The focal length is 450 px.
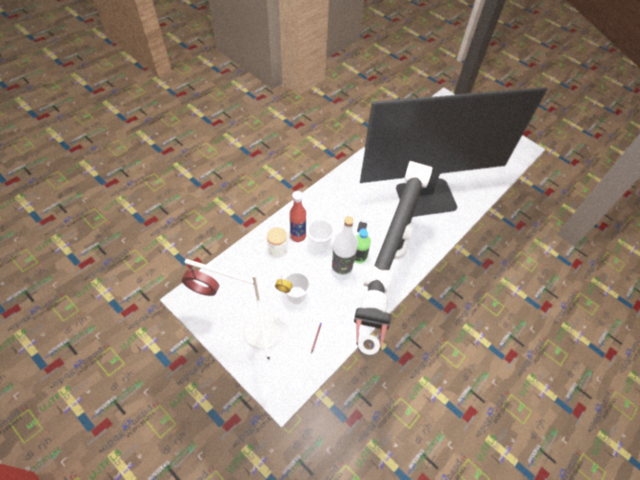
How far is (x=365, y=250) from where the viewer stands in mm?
1500

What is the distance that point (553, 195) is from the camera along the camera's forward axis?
102.83 inches

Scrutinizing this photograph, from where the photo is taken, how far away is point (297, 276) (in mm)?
1467

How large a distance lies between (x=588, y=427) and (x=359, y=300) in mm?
1269

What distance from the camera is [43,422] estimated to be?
185.8 cm

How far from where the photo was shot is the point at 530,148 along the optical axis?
1931mm

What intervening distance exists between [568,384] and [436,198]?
3.602ft

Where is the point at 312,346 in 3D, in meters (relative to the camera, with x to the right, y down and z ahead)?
(-0.021, 0.328, 1.393)

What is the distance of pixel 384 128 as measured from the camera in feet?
4.54

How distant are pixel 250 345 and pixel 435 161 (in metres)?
0.88

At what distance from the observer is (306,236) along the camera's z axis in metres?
1.62

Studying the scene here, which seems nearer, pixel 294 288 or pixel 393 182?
pixel 294 288

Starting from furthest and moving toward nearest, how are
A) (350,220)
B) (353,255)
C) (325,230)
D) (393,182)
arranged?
(393,182) → (325,230) → (353,255) → (350,220)

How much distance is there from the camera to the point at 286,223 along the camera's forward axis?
165.9cm

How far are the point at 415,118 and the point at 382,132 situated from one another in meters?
0.11

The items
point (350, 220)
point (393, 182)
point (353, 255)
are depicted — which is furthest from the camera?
point (393, 182)

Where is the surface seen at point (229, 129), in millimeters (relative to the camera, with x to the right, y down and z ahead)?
(-557, -683, 2808)

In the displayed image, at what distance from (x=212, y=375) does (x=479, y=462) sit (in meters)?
1.17

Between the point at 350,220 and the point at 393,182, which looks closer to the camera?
the point at 350,220

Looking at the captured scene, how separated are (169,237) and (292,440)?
46.40 inches

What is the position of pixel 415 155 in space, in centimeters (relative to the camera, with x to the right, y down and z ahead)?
(32.9, -29.0, 152.1)

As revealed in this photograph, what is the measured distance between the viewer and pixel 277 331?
55.58 inches

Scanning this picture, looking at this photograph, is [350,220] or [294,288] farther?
[294,288]
